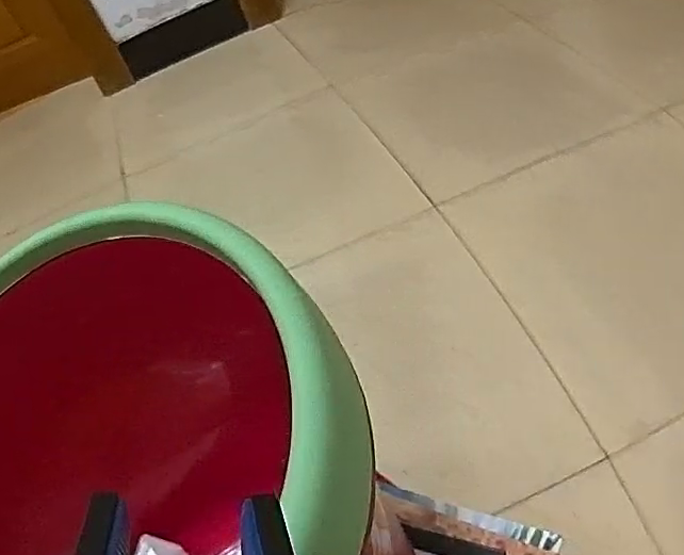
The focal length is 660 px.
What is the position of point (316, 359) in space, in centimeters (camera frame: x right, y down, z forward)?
(-0.7, 2.3, 18.5)

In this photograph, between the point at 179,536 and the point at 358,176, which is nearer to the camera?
the point at 179,536

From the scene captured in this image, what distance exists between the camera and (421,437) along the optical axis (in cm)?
76.9

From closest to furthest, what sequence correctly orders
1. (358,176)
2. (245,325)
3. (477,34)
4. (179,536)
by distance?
1. (245,325)
2. (179,536)
3. (358,176)
4. (477,34)

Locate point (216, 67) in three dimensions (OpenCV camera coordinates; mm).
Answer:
(-302, -545, 1622)

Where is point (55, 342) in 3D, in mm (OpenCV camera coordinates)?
(-140, 31, 301)

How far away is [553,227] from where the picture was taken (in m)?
0.96

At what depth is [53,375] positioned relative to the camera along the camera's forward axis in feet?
1.02

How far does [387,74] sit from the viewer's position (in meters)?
1.38

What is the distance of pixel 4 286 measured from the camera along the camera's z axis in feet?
0.92

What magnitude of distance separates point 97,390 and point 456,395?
21.78 inches

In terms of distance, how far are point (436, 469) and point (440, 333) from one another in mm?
200

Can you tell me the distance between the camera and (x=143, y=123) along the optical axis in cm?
151.7

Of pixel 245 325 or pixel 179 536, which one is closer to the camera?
pixel 245 325

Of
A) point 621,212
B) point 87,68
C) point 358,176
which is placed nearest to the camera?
point 621,212

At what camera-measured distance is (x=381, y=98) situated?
4.323 ft

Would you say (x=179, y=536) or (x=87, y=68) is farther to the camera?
(x=87, y=68)

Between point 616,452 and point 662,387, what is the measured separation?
0.11 meters

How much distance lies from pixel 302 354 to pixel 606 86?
3.908 ft

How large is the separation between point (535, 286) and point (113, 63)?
4.282 ft

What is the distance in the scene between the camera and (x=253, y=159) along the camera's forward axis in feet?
4.20

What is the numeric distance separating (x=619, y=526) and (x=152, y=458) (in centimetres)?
51.8

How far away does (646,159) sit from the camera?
3.321 ft
